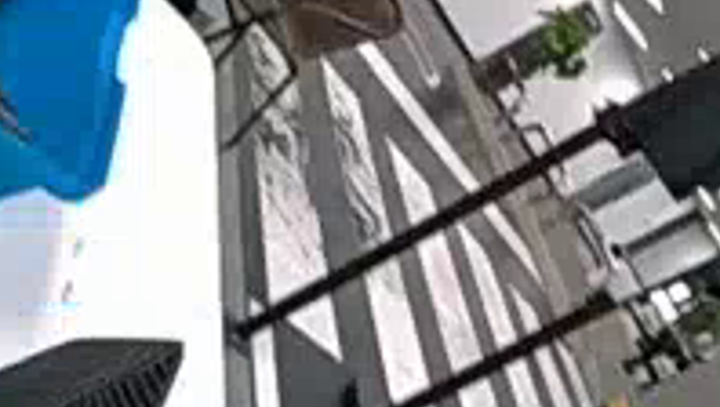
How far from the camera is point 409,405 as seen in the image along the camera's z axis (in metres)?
2.609

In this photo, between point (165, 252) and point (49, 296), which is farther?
point (165, 252)

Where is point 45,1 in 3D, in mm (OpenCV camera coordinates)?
(-211, -138, 554)

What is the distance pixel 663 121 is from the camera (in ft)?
6.083

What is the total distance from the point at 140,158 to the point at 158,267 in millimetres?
99

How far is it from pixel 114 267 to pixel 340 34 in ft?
6.462

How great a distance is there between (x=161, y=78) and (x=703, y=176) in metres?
1.502

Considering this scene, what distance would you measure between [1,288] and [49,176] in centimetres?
8.5

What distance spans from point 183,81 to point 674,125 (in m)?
1.441

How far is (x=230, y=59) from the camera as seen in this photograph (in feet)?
10.514

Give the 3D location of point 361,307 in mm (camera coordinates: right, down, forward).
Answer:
(20, 401, 3145)

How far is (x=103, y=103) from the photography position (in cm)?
46.3

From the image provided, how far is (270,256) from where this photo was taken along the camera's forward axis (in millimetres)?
2647

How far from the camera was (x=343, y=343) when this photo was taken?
2834mm

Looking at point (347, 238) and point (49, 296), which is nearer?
point (49, 296)

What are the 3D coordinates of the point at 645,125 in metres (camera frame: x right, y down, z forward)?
(0.699, -0.191, 1.855)

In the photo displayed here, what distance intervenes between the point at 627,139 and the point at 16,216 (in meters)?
1.698

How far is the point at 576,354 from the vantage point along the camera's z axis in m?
7.285

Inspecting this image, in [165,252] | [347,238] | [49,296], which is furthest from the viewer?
[347,238]

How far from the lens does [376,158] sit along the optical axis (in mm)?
4476

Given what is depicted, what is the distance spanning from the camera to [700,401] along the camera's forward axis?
2134 millimetres

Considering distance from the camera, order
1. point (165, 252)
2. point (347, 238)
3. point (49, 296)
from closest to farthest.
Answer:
point (49, 296) → point (165, 252) → point (347, 238)
